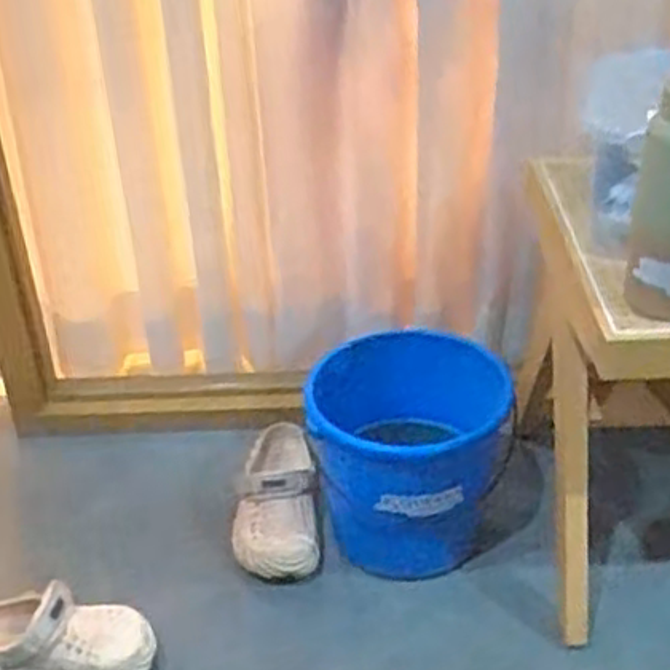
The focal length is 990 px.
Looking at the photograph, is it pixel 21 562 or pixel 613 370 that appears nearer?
pixel 613 370

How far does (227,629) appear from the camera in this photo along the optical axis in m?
1.258

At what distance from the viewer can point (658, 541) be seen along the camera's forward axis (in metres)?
1.373

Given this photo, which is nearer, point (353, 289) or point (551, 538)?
point (551, 538)

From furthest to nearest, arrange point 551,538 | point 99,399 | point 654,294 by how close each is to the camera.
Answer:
1. point 99,399
2. point 551,538
3. point 654,294

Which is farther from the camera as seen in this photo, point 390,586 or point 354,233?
point 354,233

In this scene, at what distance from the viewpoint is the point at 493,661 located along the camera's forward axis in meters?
1.202

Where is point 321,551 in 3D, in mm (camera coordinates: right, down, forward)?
(-18, 288, 1322)

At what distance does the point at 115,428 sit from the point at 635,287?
36.46 inches

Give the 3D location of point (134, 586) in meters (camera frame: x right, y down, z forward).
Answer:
(-0.260, 0.327, 1.299)

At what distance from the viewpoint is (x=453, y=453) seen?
3.950ft

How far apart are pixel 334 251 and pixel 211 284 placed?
237 mm

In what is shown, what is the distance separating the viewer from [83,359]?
5.573ft

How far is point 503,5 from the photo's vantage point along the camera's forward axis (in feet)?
4.426

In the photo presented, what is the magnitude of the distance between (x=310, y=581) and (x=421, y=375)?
31.6 cm

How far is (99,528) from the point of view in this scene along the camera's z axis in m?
1.378

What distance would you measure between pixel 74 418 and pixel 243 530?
1.412ft

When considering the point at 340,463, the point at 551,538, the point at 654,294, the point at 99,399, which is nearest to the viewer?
the point at 654,294

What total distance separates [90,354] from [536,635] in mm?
885

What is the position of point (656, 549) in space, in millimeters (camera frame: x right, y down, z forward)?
(450, 300, 1370)

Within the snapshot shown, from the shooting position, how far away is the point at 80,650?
1.168 metres

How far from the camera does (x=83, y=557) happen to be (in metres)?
1.335

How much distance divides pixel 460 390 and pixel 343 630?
0.365 meters
